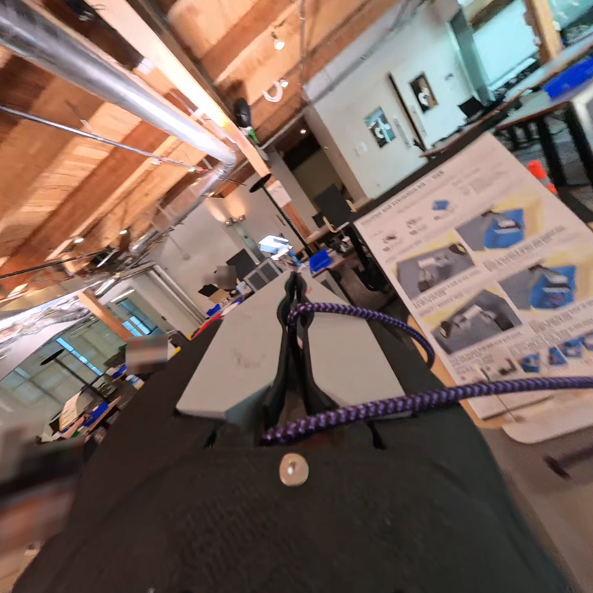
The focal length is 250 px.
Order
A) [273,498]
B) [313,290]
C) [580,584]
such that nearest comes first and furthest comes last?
[273,498]
[313,290]
[580,584]

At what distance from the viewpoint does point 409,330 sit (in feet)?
0.414

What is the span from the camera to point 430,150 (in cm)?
393.5

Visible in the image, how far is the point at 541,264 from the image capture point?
0.400 metres

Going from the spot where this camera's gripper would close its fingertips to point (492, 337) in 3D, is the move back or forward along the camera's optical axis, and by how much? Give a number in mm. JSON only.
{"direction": "forward", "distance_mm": 269}

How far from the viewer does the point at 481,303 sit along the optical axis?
1.406 ft

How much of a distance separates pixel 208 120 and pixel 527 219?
15.930ft

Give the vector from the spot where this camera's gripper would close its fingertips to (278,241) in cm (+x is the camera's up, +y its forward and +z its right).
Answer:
(61.9, 272.3, -20.5)

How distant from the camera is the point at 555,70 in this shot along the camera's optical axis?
3008mm

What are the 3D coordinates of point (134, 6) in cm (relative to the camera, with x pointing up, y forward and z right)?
(186.7, 159.9, -104.3)

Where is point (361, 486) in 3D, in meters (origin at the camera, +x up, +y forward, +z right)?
(-0.036, 0.047, 0.012)

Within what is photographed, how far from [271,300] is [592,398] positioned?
0.539 m

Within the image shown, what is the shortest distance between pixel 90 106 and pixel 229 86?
102.39 inches

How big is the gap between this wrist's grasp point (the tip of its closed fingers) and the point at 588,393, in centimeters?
50.4

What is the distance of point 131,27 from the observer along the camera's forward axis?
1608 millimetres

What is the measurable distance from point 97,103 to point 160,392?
3320 mm

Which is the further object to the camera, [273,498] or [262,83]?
[262,83]

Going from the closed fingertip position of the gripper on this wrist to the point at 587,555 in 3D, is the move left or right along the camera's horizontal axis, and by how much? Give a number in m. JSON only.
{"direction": "right", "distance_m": 0.388}

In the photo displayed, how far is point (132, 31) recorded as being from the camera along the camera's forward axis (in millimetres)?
1631

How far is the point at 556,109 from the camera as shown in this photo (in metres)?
1.956

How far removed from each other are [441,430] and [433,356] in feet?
0.610

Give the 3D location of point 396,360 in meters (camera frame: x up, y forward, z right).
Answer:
(-0.020, 0.079, 0.032)

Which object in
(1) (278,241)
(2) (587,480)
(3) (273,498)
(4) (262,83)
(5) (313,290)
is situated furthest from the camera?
(4) (262,83)

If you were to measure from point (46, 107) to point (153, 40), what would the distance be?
4.460 ft

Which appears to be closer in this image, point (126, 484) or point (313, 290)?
point (126, 484)

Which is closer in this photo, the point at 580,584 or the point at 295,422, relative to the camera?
the point at 295,422

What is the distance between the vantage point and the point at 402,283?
485 millimetres
